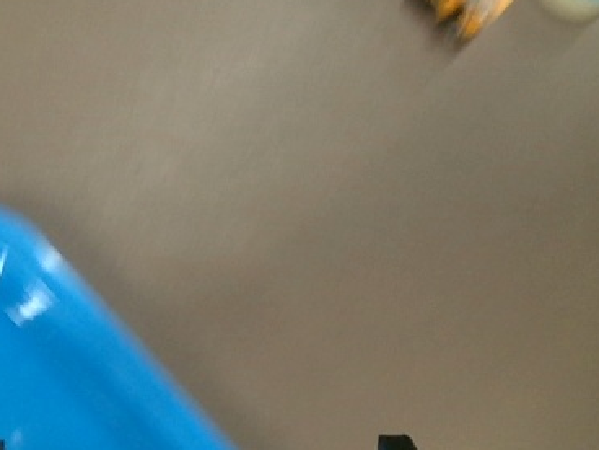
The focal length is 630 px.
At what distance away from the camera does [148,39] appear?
0.947ft

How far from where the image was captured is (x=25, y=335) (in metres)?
0.249

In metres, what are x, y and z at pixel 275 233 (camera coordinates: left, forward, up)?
(0.012, 0.297, -0.004)

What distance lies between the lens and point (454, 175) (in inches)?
13.17

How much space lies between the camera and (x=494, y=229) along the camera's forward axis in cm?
33.8

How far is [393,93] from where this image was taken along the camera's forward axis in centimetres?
32.9

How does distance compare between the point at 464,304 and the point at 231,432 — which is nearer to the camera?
the point at 231,432

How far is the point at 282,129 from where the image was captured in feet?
1.002

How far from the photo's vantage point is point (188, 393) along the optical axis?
10.73 inches

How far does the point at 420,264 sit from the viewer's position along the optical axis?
32.0cm

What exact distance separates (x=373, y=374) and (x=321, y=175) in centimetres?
9.8

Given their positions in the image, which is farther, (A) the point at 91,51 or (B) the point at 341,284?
(B) the point at 341,284

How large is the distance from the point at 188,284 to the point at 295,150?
83mm

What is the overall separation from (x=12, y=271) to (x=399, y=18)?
0.757 ft

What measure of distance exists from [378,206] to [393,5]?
0.108m

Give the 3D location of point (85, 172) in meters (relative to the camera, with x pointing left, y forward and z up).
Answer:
(0.095, 0.270, 0.023)

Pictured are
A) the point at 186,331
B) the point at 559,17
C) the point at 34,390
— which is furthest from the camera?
the point at 559,17

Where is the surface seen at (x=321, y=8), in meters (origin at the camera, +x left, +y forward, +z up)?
(-0.011, 0.321, 0.110)

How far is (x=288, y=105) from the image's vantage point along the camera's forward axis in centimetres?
30.8

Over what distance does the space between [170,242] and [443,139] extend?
15.3 cm

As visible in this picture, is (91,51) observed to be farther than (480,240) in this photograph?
No

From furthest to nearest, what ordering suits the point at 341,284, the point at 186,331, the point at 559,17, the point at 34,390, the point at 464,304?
the point at 559,17 > the point at 464,304 > the point at 341,284 > the point at 186,331 > the point at 34,390

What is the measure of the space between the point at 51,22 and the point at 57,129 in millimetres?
50
